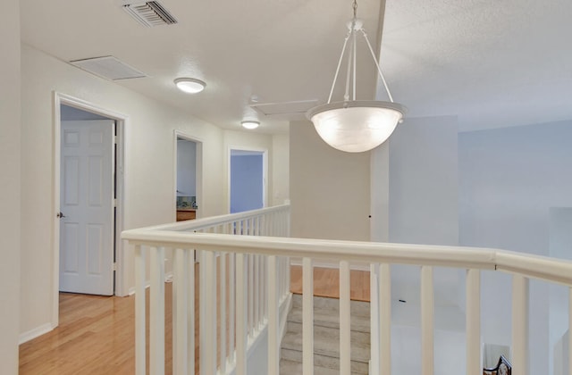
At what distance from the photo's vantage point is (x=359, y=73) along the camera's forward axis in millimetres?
2682

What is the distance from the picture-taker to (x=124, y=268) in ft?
10.4

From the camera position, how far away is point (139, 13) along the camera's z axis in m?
1.79

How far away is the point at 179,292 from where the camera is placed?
121cm

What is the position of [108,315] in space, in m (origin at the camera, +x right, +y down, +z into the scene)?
(-1.67, 1.21, 2.72)

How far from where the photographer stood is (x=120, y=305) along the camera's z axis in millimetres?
2951

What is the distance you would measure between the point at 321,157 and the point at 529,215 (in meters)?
2.84

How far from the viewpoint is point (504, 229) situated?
3.88 m

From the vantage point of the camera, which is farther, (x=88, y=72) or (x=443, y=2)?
(x=88, y=72)

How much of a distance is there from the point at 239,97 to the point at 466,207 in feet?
11.3

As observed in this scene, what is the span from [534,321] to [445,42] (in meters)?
4.02

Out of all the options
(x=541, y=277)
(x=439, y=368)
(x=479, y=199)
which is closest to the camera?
(x=541, y=277)

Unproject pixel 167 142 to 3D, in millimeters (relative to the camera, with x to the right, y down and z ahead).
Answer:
(-1576, -601, 3852)

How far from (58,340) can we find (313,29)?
303cm

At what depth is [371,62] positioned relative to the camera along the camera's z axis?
7.88 ft

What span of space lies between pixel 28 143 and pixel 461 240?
197 inches

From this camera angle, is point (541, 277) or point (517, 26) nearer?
point (541, 277)

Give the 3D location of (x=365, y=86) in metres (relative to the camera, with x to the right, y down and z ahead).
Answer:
(0.83, -1.05, 3.00)

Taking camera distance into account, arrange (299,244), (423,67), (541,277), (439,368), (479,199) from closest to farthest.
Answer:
(541,277), (299,244), (423,67), (439,368), (479,199)

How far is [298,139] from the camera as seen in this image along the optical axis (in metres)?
4.55

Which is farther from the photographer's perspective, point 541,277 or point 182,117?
point 182,117

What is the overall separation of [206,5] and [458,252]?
1818mm

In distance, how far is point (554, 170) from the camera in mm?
3678
